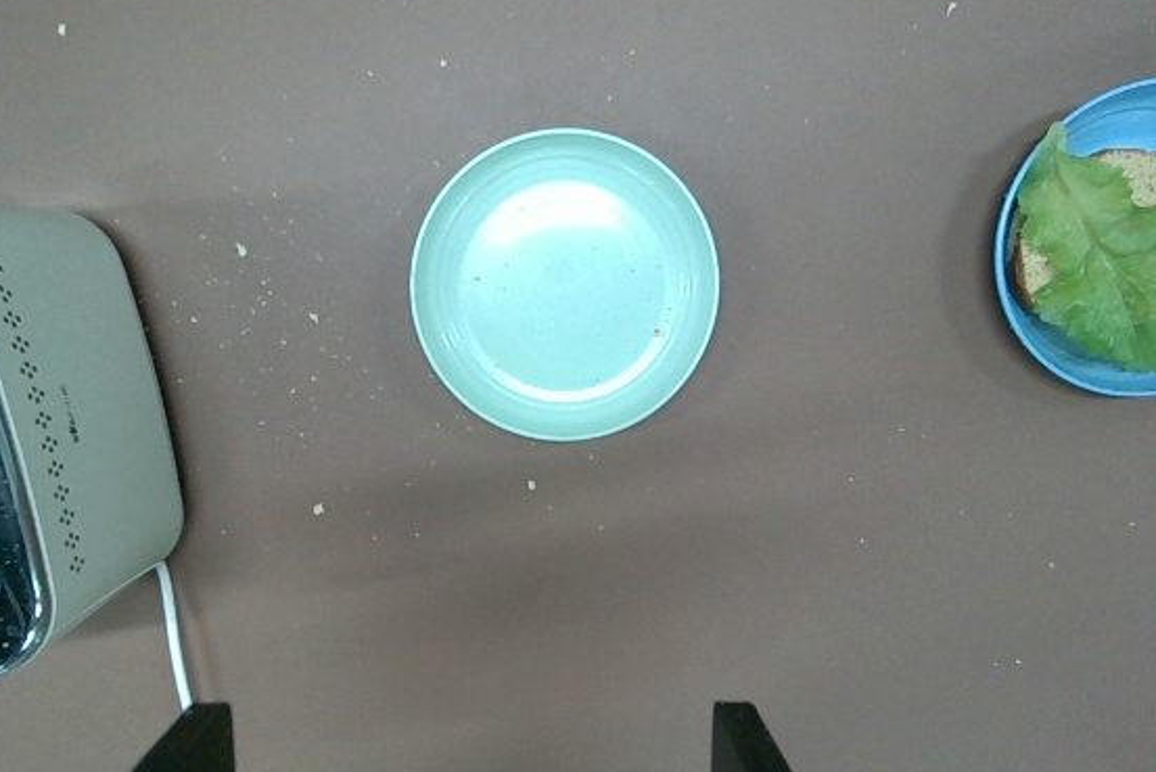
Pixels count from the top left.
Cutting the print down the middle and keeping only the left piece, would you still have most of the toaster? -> yes
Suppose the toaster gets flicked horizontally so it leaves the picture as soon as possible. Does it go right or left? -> left
